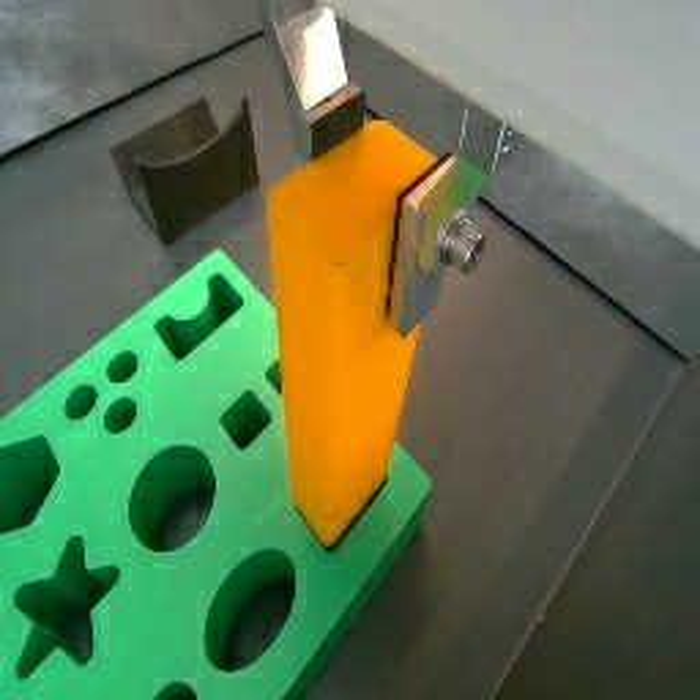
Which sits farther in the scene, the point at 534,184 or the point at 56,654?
the point at 534,184

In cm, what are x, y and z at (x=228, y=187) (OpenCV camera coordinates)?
(-12.2, -13.3, 45.8)

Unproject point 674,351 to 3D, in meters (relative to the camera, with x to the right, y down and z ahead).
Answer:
(0.290, -0.001, 0.370)

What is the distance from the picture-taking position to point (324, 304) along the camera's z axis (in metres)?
0.126

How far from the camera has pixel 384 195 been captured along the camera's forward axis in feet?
0.412

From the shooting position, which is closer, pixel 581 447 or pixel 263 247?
pixel 581 447

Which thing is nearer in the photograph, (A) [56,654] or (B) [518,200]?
(A) [56,654]

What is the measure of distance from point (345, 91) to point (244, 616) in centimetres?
24.2

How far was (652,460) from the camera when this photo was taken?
0.299 metres

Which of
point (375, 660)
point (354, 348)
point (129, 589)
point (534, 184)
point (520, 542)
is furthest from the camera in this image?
point (534, 184)

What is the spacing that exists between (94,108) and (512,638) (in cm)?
63.6

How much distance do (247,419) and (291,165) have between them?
27.4 centimetres

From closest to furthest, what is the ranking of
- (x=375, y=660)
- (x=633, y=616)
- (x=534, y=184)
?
1. (x=633, y=616)
2. (x=375, y=660)
3. (x=534, y=184)

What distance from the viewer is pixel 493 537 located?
0.979 feet

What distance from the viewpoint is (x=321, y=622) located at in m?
0.229

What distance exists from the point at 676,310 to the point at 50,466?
0.507 m

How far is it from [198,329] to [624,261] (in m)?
0.379

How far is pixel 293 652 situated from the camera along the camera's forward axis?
0.728 feet

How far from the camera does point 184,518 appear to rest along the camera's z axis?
30.3 centimetres

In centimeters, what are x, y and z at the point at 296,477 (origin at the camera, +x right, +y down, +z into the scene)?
(-2.2, 4.6, 21.3)

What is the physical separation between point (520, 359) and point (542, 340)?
0.092 feet

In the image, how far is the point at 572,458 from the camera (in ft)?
1.066

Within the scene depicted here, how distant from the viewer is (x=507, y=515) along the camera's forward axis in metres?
0.305
